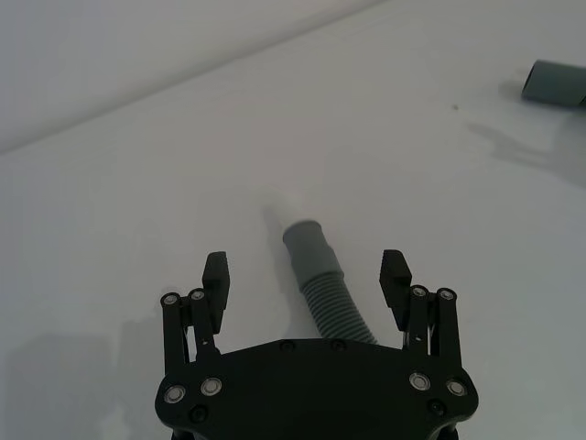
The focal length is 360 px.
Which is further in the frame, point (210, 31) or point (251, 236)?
point (210, 31)

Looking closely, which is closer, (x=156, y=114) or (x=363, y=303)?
(x=363, y=303)

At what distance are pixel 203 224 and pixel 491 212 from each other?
20.0 centimetres

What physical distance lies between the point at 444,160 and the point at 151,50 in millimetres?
284

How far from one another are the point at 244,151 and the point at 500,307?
212 millimetres

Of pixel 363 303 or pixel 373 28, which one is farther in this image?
pixel 373 28

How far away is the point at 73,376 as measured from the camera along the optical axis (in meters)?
0.215

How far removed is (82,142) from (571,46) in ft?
1.547

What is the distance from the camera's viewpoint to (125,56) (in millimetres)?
333

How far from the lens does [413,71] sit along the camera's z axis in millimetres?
326

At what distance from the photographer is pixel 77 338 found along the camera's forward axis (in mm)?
227

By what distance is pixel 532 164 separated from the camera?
267 mm

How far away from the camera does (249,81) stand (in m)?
0.345

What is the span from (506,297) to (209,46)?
0.343 metres

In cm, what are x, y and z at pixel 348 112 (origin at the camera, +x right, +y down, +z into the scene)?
(4.8, -9.2, 30.4)

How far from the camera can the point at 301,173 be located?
27.5 cm

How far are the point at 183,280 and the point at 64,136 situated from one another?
0.630ft

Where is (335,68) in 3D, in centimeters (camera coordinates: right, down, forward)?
(4.1, -14.5, 34.1)

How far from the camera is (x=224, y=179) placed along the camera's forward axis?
283 mm

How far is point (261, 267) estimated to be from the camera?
238mm

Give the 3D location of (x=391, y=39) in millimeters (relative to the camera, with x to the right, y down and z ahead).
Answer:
(99, -181, 356)
